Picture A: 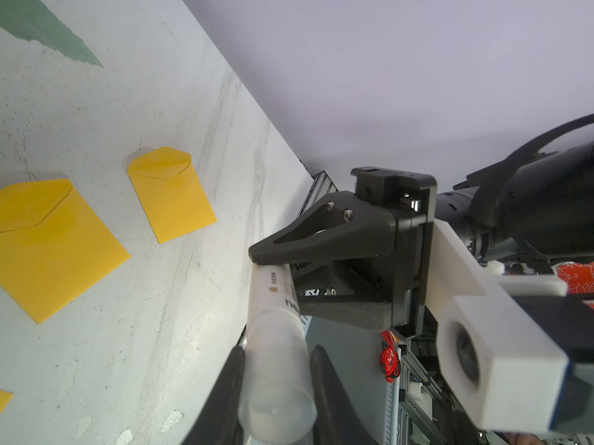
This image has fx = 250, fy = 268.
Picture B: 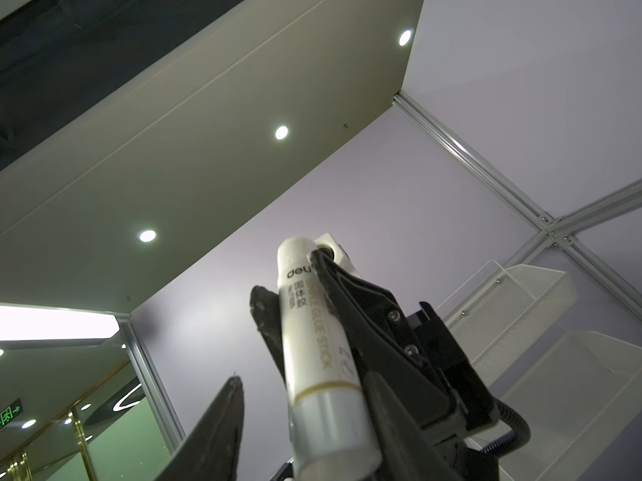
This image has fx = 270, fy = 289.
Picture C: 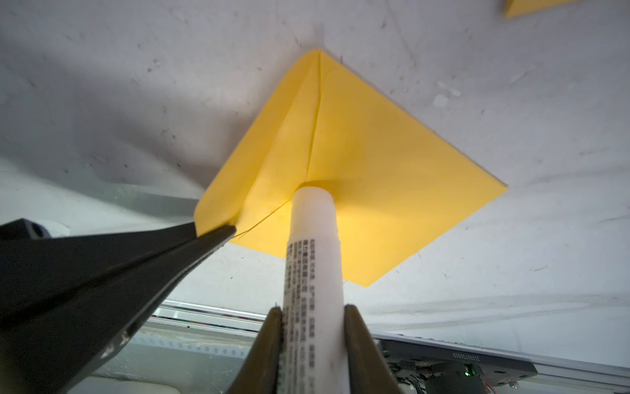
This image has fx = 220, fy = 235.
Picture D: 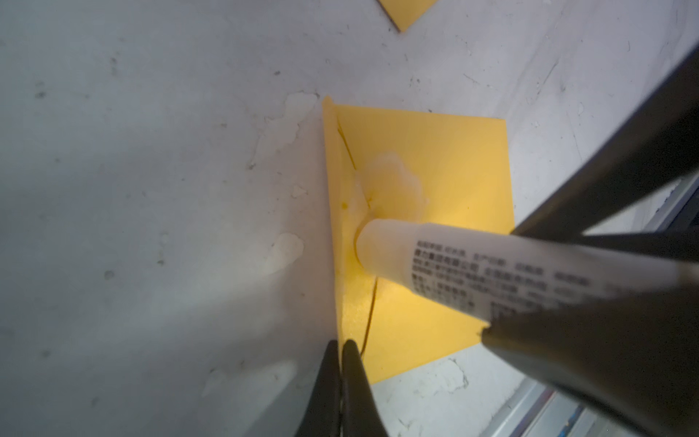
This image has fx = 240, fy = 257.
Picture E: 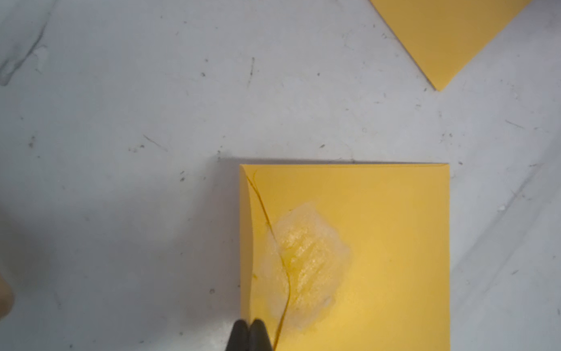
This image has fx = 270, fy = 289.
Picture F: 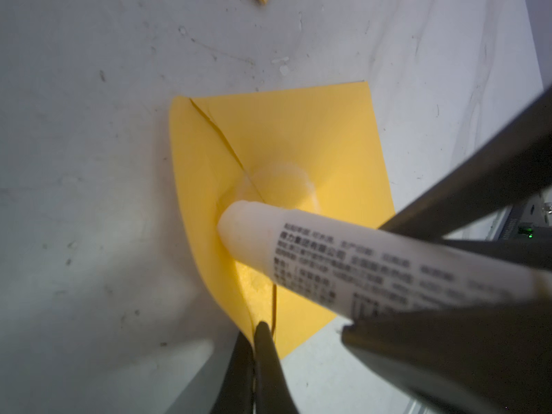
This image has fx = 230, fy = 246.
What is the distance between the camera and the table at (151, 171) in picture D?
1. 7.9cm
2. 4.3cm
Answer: 1.
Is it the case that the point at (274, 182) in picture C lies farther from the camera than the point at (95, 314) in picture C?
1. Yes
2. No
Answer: 1.
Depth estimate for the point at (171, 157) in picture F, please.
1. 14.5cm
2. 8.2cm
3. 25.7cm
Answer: 2.
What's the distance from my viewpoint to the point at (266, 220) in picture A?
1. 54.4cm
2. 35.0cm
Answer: 1.
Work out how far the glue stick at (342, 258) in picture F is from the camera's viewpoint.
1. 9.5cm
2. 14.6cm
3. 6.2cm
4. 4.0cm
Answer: 3.
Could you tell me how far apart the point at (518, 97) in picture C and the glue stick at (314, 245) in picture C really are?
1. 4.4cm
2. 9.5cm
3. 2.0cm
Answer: 2.
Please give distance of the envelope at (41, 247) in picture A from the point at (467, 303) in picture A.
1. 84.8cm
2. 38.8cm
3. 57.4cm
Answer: 2.
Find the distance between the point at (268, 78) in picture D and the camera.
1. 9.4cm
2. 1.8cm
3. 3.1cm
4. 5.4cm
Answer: 1.
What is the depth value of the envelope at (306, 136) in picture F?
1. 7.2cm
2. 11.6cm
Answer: 2.
